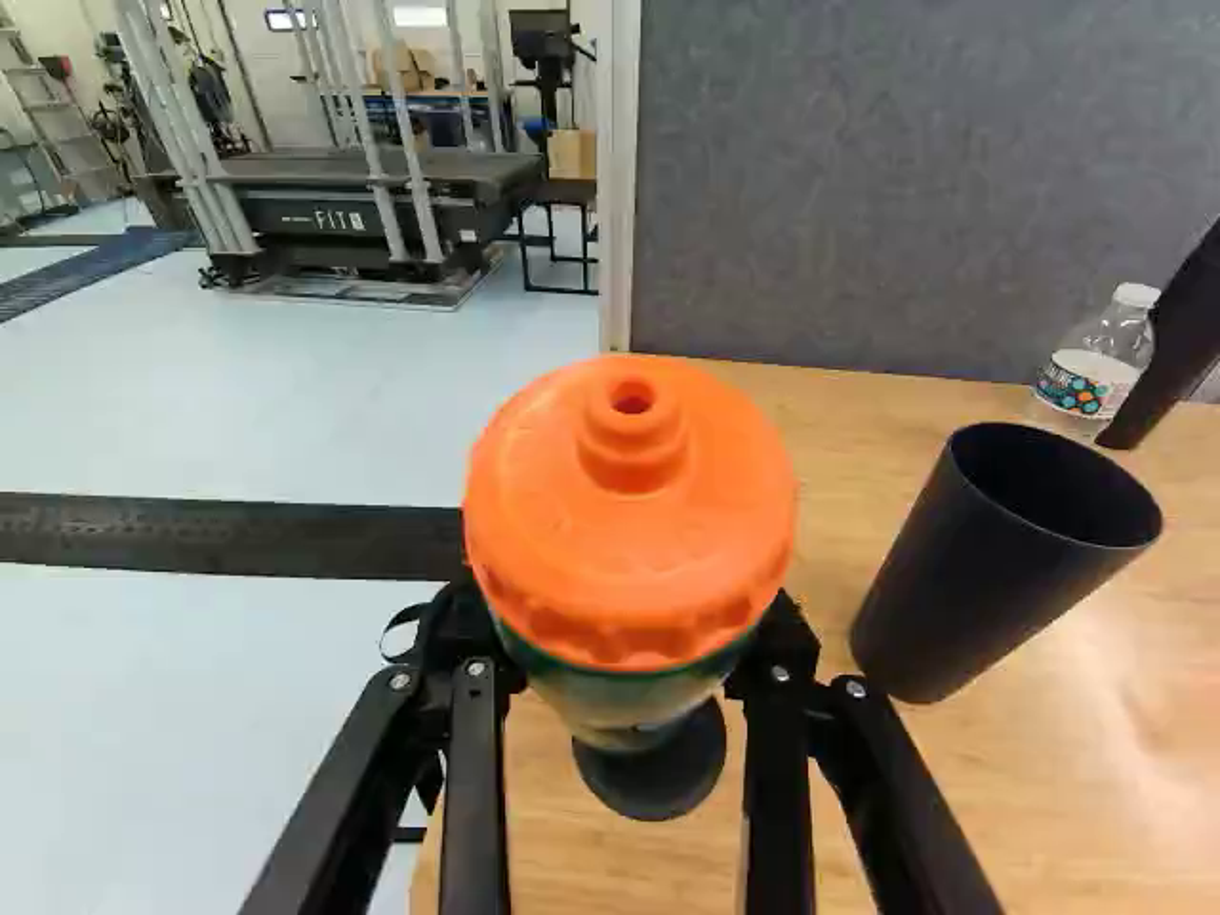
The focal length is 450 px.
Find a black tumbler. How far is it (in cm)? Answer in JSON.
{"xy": [1022, 523], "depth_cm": 19.0}
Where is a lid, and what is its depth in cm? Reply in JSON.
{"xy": [1133, 294], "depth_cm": 35.0}
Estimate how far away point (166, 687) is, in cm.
96.8
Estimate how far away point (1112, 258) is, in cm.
53.4
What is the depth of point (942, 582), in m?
0.233
